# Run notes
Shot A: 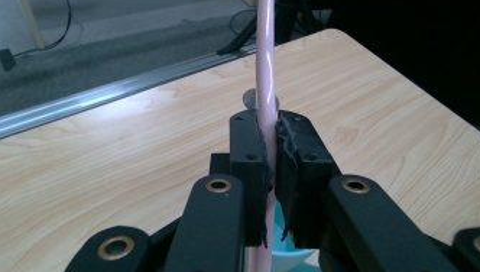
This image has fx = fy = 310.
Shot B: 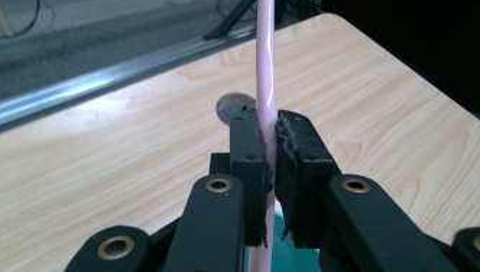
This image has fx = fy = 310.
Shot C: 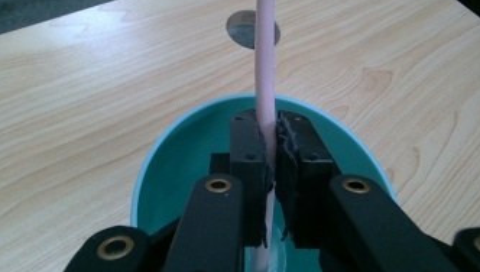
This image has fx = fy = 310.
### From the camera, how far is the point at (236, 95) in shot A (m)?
~0.414 meters

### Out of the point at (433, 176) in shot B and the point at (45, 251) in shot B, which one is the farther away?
the point at (433, 176) in shot B

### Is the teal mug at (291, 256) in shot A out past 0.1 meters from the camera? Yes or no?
yes

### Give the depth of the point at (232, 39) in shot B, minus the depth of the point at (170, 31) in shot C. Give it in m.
1.144 meters

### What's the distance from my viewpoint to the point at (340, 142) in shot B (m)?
~0.327 meters

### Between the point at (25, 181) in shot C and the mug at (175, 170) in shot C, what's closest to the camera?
the mug at (175, 170) in shot C

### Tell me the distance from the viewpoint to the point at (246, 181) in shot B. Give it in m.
~0.078 meters

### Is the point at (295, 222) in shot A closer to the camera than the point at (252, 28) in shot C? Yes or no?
yes

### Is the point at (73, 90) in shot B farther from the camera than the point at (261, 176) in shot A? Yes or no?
yes

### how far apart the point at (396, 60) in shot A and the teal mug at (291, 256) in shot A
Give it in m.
~1.273 meters

